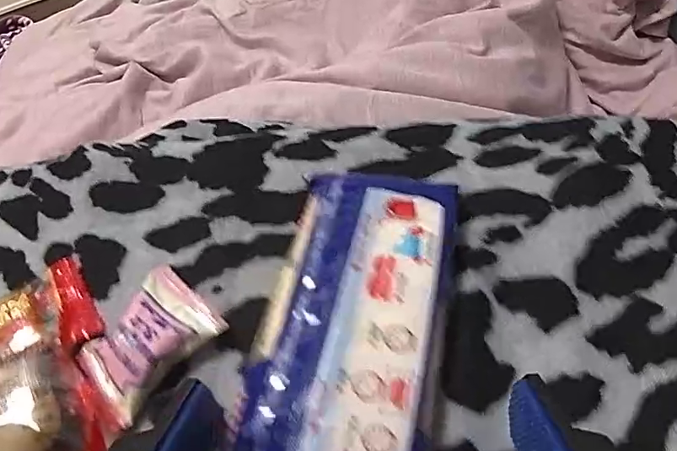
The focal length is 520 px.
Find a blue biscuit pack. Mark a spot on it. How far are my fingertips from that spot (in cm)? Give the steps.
Where the fingertips would meet: pixel (367, 391), depth ≈ 12.9 cm
Blue biscuit pack: pixel (355, 341), depth ≈ 11.8 cm
Ahead = object depth − fingertip depth = 11.8 − 12.9 = -1.1 cm
Right of the fingertips ≈ -0.3 cm
Down from the fingertips ≈ -1.5 cm
Distance = √(ahead² + right² + down²) = √((-1.1)² + (-0.3)² + (-1.5)²) = 1.9 cm
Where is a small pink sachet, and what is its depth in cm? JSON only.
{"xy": [158, 332], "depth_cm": 14.0}
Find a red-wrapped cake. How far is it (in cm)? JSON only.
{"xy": [5, 400], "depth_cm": 11.5}
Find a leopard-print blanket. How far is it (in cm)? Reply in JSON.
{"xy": [658, 300], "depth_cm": 14.9}
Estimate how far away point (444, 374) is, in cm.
14.2
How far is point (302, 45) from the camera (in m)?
0.59
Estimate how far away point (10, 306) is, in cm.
15.4
